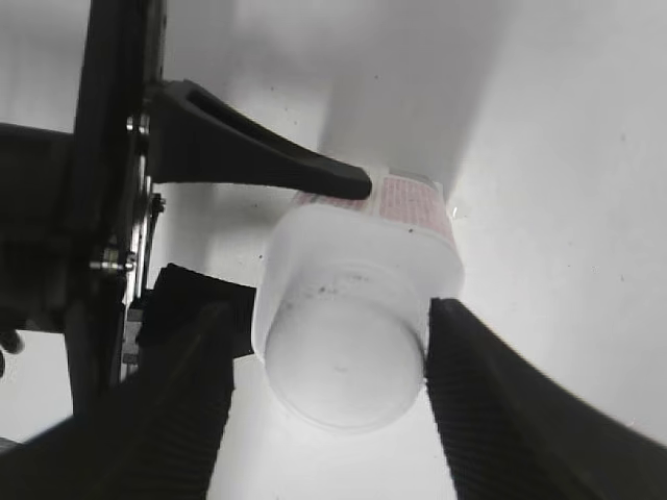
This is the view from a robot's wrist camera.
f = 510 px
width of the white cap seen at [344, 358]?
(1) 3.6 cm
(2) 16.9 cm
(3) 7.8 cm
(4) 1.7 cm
1
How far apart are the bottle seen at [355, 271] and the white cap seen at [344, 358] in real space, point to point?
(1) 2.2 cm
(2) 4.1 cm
1
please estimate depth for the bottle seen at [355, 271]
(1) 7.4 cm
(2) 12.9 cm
2
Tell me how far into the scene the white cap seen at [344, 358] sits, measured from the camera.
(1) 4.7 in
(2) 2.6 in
1
